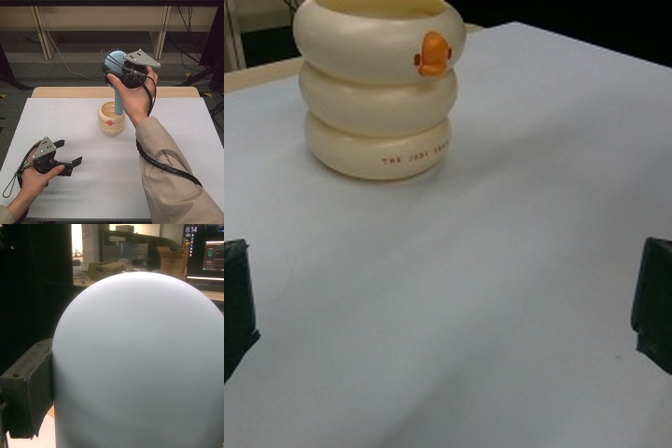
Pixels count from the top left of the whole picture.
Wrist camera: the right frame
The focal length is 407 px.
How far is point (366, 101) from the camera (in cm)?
23.4
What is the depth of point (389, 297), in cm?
20.4
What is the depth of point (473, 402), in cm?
16.6
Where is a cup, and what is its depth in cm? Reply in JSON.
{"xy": [381, 88], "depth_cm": 23.2}
